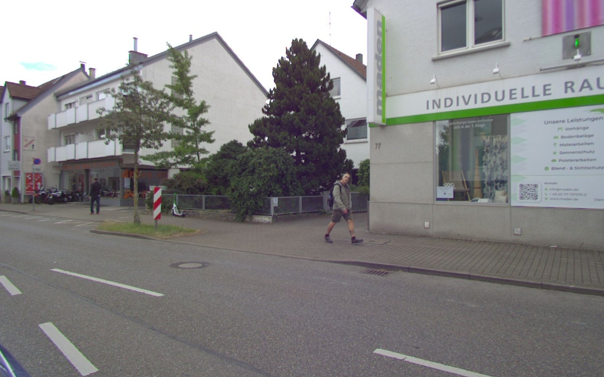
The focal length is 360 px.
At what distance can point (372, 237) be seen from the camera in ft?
32.8

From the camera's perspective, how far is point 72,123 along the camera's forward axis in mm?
27469

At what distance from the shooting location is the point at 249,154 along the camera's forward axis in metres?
14.5

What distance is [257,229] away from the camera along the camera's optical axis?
11831 mm

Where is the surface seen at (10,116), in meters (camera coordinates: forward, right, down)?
(32.01, -26.35, -6.30)

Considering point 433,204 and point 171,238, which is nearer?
point 433,204

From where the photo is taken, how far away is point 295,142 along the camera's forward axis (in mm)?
14983

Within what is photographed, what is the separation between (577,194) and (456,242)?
2.66 metres

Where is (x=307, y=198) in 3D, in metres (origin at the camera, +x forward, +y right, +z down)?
(15.45, 0.21, 0.42)

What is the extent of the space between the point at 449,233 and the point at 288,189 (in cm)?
691

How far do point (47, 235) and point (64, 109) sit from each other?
25120 millimetres

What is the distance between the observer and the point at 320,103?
1571 cm

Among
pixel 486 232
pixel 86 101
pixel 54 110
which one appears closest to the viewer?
pixel 486 232

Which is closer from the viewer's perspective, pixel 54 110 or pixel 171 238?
pixel 171 238

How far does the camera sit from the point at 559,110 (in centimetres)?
821

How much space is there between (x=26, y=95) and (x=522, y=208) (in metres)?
39.8

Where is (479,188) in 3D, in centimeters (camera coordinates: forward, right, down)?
(1002, 480, -1)

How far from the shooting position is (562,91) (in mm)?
8154

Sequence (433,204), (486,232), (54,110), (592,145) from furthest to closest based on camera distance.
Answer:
(54,110), (433,204), (486,232), (592,145)

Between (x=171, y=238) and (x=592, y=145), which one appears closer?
(x=592, y=145)

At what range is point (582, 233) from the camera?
7993mm

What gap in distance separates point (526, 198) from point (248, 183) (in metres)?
8.92

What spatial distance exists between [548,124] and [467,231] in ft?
9.81
